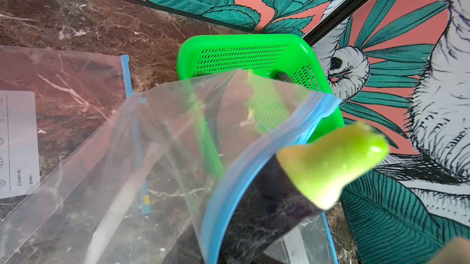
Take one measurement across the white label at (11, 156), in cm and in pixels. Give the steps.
Physical size ≈ 13.9 cm
Edge pixels: (10, 90), (12, 196)
Size in pixels = √((12 - 10)² + (196 - 90)²) = 106 px
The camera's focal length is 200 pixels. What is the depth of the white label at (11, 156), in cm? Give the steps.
Depth = focal length · physical size / size in pixels = 200 · 13.9 / 106 = 26.2 cm
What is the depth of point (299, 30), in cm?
66.0
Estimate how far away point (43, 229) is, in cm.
26.1
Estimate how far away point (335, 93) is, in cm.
63.8
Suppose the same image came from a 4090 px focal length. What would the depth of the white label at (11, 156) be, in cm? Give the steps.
Depth = focal length · physical size / size in pixels = 4090 · 13.9 / 106 = 536.3 cm
